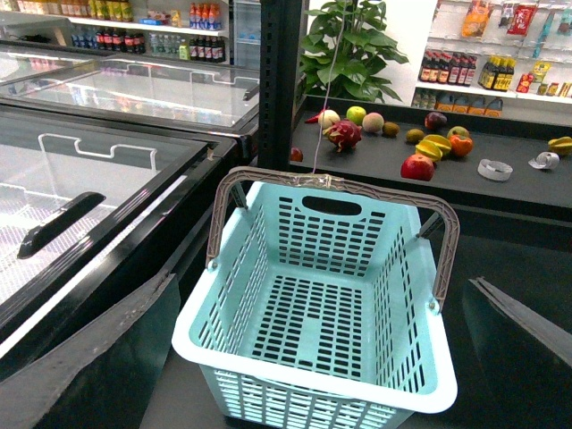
Operator: Please estimate how far the basket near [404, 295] lies ahead of the gripper tips along its pointing axis. (in mm) A rough figure will do.
Robot: 304 mm
Operator: teleop check: sideways distance from claw to the basket, in mm? A rough figure will do.
Robot: 159 mm right
